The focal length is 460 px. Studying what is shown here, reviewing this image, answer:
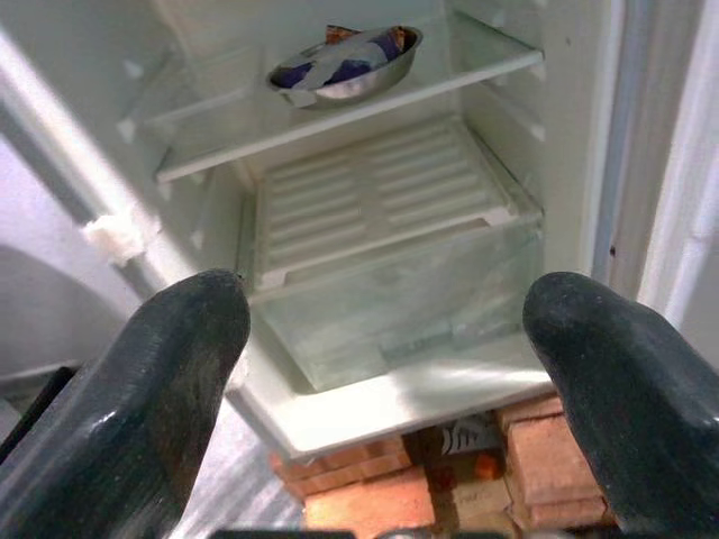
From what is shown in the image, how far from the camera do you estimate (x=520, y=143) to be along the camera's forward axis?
51.4cm

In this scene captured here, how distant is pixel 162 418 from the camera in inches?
2.52

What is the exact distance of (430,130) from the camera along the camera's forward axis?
0.67 meters

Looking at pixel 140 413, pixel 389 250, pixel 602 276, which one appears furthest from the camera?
pixel 389 250

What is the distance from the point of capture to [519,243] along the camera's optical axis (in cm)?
54.8

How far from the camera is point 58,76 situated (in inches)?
13.07

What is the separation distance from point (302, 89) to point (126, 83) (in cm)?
16.7

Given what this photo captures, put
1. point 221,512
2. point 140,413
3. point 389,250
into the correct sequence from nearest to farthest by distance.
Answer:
point 140,413
point 389,250
point 221,512

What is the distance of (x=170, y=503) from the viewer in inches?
2.76

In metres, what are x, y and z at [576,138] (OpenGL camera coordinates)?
(0.187, 0.113, -0.401)

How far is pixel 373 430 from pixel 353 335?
0.444 feet

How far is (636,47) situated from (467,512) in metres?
0.68

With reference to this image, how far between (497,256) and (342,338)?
0.746 feet

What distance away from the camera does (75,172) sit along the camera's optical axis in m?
0.34

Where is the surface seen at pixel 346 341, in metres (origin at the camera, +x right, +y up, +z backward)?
(-0.022, -0.100, -0.625)

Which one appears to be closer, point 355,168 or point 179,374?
point 179,374

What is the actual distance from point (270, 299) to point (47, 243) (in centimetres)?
59.0

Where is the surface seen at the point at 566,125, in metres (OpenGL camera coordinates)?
(0.182, 0.127, -0.409)

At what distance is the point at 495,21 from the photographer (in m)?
0.47

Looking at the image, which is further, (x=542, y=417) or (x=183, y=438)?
(x=542, y=417)

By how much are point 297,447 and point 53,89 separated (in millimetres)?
498

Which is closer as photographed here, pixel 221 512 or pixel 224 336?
pixel 224 336

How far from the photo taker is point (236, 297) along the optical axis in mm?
96
